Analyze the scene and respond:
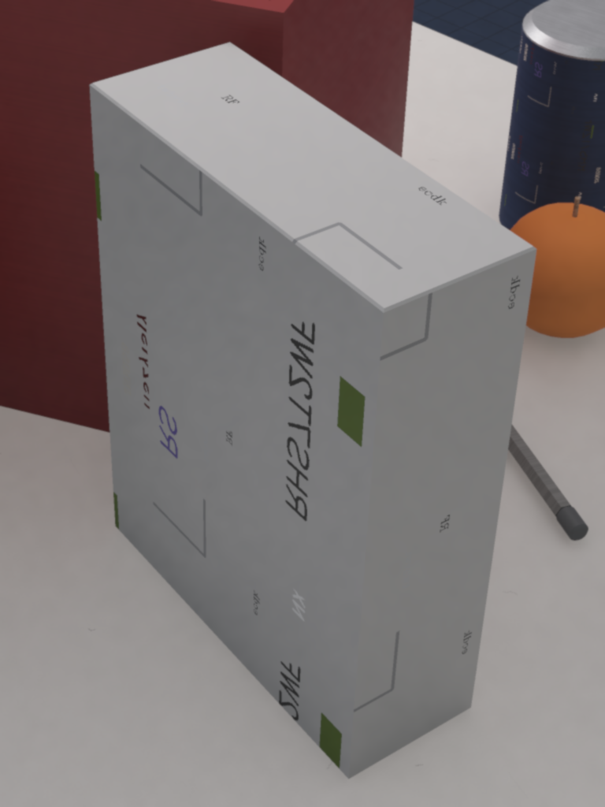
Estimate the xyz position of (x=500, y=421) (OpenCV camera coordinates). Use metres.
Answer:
(0.064, 0.006, 0.524)

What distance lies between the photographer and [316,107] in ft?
1.801

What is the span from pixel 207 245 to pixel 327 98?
0.162m

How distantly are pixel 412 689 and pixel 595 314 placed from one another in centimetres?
26.2

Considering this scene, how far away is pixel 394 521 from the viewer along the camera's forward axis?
0.517 meters

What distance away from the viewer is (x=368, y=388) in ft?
1.573

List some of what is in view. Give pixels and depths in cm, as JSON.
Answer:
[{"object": "box", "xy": [306, 391], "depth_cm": 51.1}]

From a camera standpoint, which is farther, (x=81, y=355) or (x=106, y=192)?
(x=81, y=355)

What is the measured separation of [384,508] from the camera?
51.0 cm

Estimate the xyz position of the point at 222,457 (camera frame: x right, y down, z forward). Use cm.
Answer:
(-2.9, 1.9, 57.8)

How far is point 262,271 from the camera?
0.506 meters

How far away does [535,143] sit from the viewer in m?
0.826

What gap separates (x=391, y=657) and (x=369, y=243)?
157 mm

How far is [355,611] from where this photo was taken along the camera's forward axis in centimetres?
53.7

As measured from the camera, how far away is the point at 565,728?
61.1 cm

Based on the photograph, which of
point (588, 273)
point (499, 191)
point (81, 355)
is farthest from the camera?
point (499, 191)

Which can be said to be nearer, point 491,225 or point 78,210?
point 491,225

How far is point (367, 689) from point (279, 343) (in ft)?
0.432
